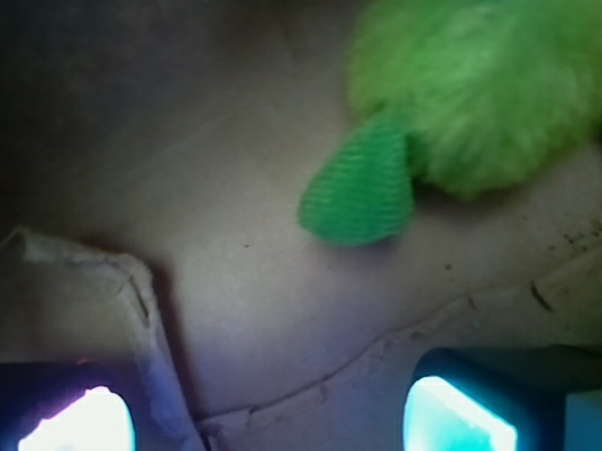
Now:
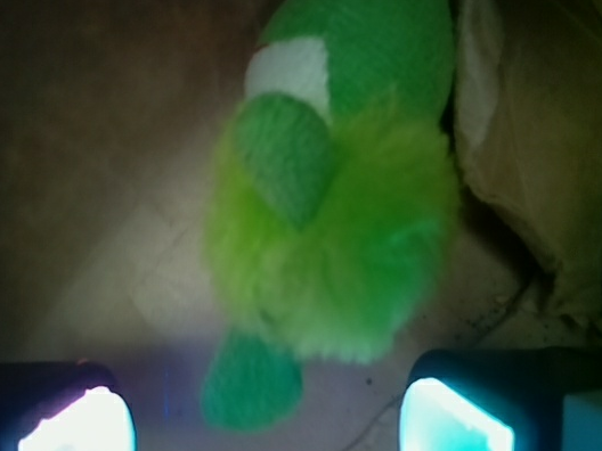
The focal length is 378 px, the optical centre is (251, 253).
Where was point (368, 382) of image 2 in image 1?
[447, 267]
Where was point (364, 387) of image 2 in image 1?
[442, 270]
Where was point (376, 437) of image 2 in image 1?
[440, 323]
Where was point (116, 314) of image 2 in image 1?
[211, 135]
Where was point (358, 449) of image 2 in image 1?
[417, 330]
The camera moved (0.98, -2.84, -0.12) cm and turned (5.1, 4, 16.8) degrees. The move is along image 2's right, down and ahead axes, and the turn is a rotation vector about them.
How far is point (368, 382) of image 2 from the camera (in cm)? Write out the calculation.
Match in image 1: (447, 267)
Lens distortion: small
With the camera's turn undone = (447, 267) rotated by (-5.1, -4, -16.8) degrees = (416, 248)
Parallax in y = 248 − 382 = -134 px
Pixels from centre = 248 − 253 = -5 px
Depth = (focal length × move down − pixels from centre × move ahead) ÷ parallax = (378 × (-2.84) − (-5) × (-0.12)) ÷ (-134) = (-1073.52 − 0.6) ÷ (-134) = -1074.12 ÷ (-134) = 8.0 cm
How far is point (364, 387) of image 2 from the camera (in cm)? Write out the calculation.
Match in image 1: (442, 270)
Lens distortion: small
With the camera's turn undone = (442, 270) rotated by (-5.1, -4, -16.8) degrees = (412, 252)
Parallax in y = 252 − 387 = -135 px
Pixels from centre = 252 − 253 = -1 px
Depth = (focal length × move down − pixels from centre × move ahead) ÷ parallax = (378 × (-2.84) − (-1) × (-0.12)) ÷ (-135) = (-1073.52 − 0.12) ÷ (-135) = -1073.64 ÷ (-135) = 8.0 cm
